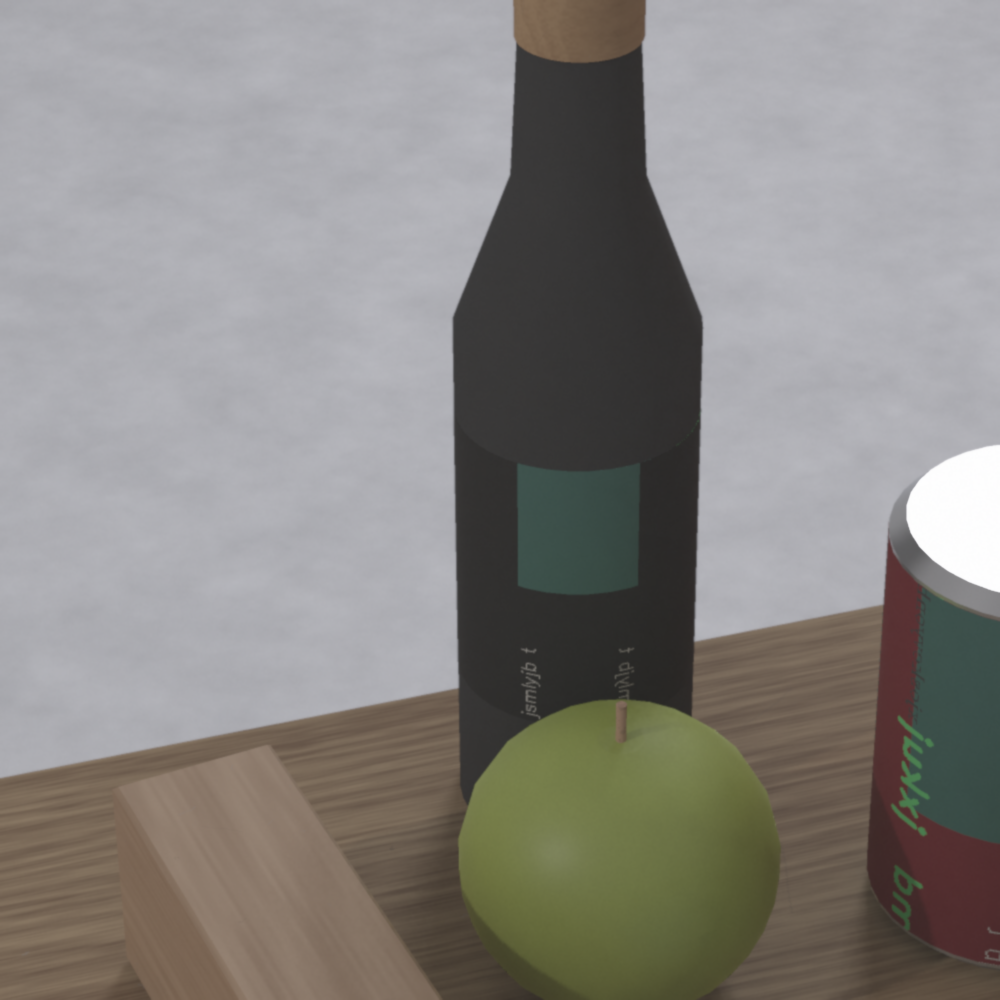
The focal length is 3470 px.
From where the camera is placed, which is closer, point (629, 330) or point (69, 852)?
point (629, 330)

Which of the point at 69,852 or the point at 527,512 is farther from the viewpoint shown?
the point at 69,852

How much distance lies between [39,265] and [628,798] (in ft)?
6.062

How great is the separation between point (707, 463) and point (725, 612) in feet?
0.573

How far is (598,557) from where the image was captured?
2.727 ft

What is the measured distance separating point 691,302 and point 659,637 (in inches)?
3.41

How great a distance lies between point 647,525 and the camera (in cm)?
83.1

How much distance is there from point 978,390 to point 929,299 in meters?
0.129

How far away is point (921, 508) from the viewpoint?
2.664ft

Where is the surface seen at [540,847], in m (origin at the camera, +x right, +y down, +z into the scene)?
(0.009, 0.079, 0.791)

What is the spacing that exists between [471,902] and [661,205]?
187.5 centimetres

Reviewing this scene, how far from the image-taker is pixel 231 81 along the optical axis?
283.7 centimetres

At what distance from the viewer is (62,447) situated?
2374mm

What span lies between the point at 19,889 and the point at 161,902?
3.22 inches

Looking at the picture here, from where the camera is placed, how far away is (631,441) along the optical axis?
0.816 metres

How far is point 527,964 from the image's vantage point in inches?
31.58

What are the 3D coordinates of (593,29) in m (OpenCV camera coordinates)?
(0.021, -0.104, 0.771)

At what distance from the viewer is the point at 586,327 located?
801mm

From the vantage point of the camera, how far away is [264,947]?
0.769m

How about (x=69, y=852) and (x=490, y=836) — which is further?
(x=69, y=852)

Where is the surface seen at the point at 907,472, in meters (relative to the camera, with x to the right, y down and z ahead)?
(0.274, -0.019, 2.340)
